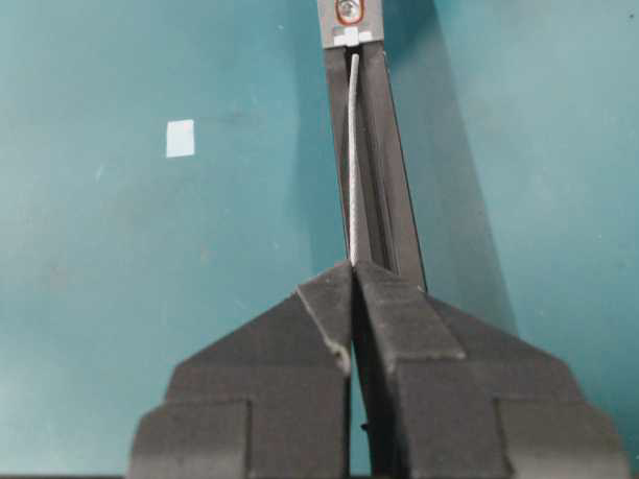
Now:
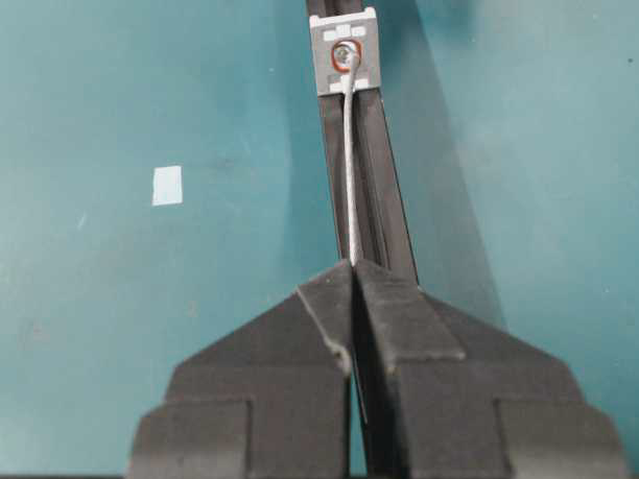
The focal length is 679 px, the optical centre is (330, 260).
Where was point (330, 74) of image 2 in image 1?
[334, 27]
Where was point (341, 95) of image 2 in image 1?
[346, 48]
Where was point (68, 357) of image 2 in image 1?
[87, 299]
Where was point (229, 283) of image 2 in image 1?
[238, 230]
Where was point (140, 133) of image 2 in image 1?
[154, 87]
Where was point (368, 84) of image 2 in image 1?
[371, 36]
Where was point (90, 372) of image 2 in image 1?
[108, 312]
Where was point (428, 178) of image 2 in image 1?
[431, 131]
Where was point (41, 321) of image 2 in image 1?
[61, 266]
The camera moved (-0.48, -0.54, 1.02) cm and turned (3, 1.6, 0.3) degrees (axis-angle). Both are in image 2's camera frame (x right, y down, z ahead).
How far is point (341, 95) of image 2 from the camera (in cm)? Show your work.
Same point in image 1: (346, 48)
Lens distortion: small
Corrected for the turn = (346, 48) rotated by (-3, -1.6, -0.3) degrees = (326, 86)
Shift in x = 326 − 341 = -15 px
Pixels from centre = 326 − 330 = -4 px
Depth = (focal length × move right − pixels from centre × move ahead) ÷ shift = (679 × (-0.48) − (-4) × 1.02) ÷ (-15) = (-325.92 − (-4.08)) ÷ (-15) = -321.84 ÷ (-15) = 21.5 cm
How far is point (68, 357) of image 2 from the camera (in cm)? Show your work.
Same point in image 1: (87, 299)
Lens distortion: small
Corrected for the turn = (87, 299) rotated by (-3, -1.6, -0.3) degrees = (65, 337)
Shift in y = 337 − 357 = -20 px
Pixels from centre = 337 − 260 = 77 px
Depth = (focal length × move down − pixels from centre × move ahead) ÷ shift = (679 × (-0.54) − 77 × 1.02) ÷ (-20) = (-366.66 − 78.54) ÷ (-20) = -445.2 ÷ (-20) = 22.3 cm
